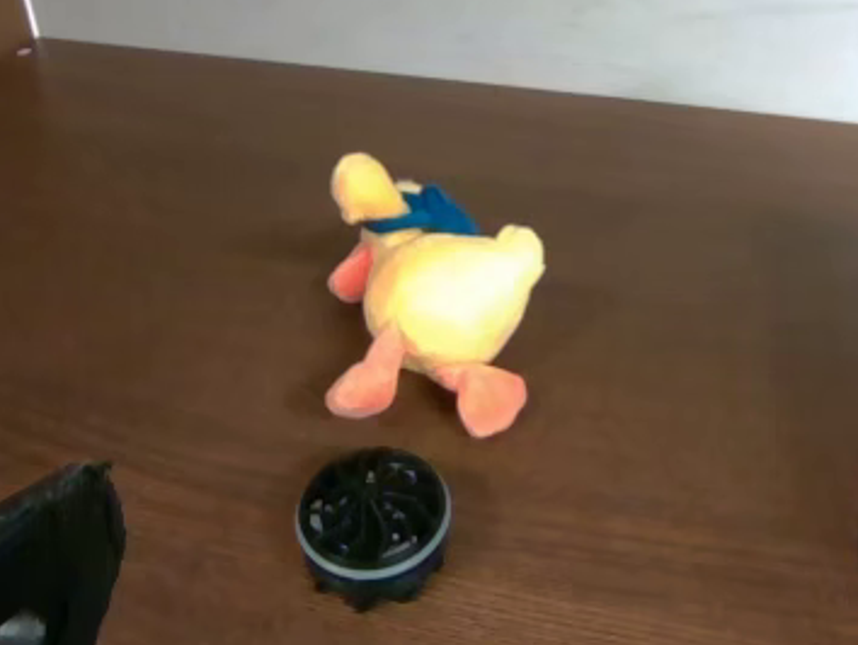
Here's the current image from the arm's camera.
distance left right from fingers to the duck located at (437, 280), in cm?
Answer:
left by 2.4cm
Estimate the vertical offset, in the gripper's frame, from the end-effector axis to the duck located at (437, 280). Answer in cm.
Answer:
down by 9.0cm
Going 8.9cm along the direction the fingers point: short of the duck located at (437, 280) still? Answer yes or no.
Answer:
yes
